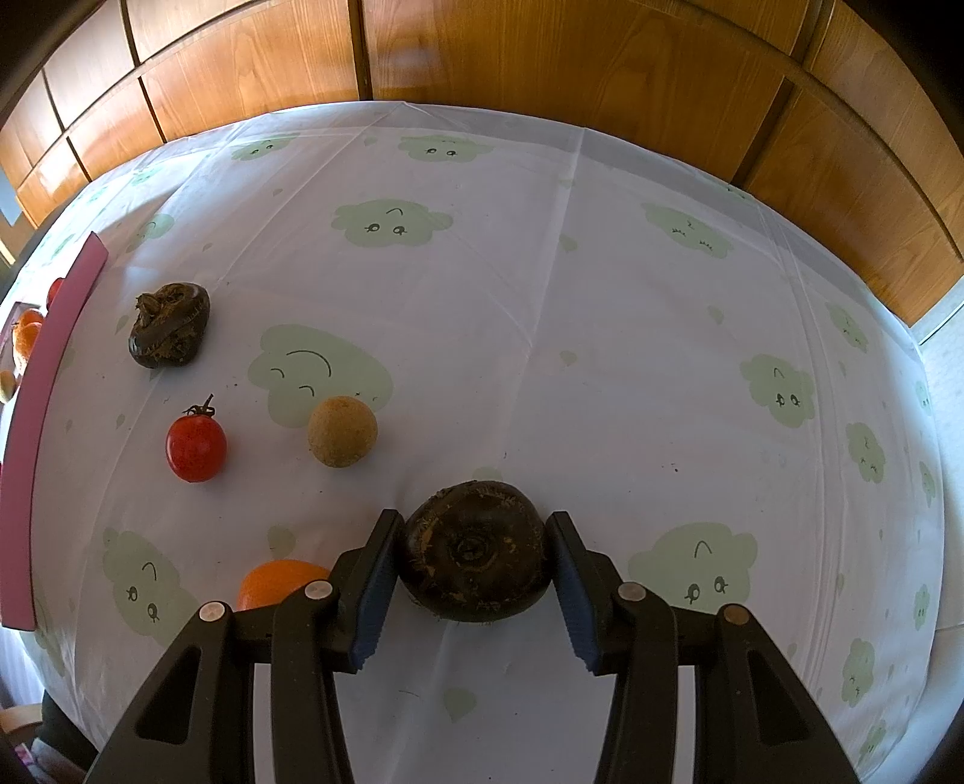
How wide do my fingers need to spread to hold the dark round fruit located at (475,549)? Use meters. 0.044m
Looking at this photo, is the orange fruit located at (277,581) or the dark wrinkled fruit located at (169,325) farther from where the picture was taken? the dark wrinkled fruit
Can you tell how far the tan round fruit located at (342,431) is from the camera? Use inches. 4.5in
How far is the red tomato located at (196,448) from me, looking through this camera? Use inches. 4.2in
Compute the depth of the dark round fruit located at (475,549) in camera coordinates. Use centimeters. 9.9cm
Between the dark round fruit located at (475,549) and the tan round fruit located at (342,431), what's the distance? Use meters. 0.055m
